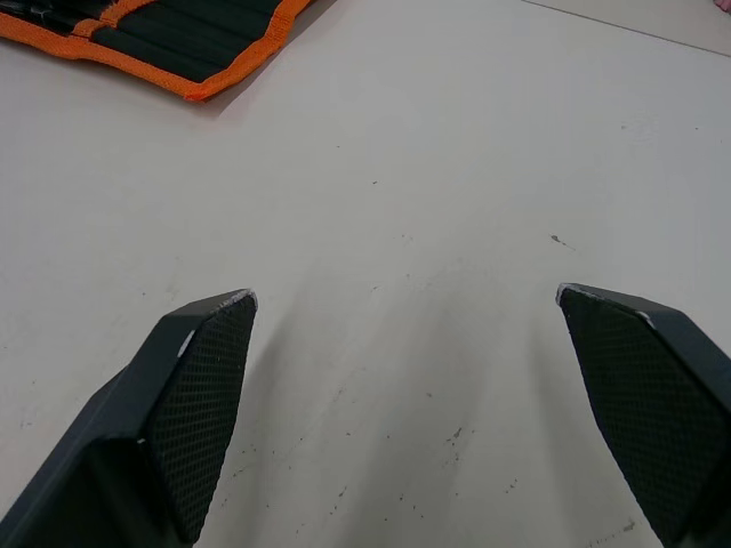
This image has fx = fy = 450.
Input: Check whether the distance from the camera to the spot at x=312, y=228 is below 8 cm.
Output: No.
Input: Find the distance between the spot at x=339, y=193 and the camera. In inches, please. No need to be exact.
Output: 6
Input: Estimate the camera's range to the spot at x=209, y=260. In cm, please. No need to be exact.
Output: 13
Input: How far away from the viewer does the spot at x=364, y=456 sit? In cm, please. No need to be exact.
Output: 11
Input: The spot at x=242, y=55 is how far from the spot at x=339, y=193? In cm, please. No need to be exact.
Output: 9
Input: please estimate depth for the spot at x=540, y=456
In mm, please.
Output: 109
